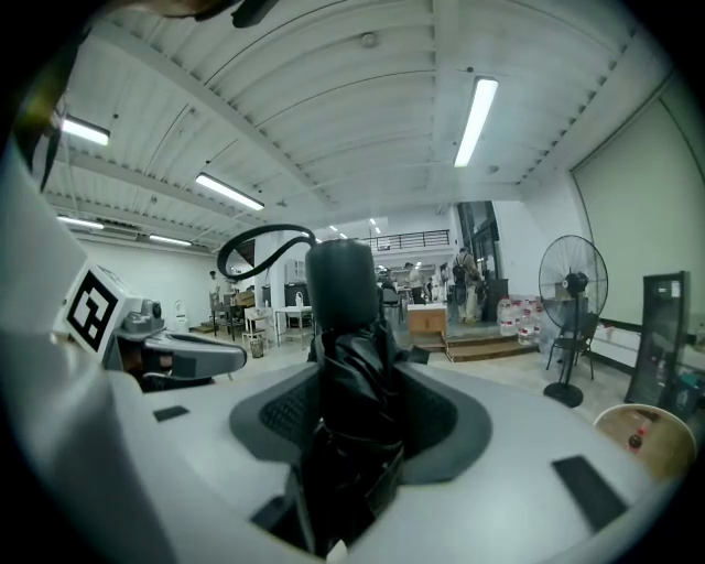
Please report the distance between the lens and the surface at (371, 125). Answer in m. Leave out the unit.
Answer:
1.508
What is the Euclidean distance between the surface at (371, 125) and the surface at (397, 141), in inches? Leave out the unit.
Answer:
17.0
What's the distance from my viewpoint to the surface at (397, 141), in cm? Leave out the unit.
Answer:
176.5
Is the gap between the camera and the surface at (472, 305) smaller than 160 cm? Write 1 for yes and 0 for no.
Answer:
0
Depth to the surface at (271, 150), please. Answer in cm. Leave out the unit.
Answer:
159.7
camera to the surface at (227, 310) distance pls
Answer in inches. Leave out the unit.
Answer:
157.2
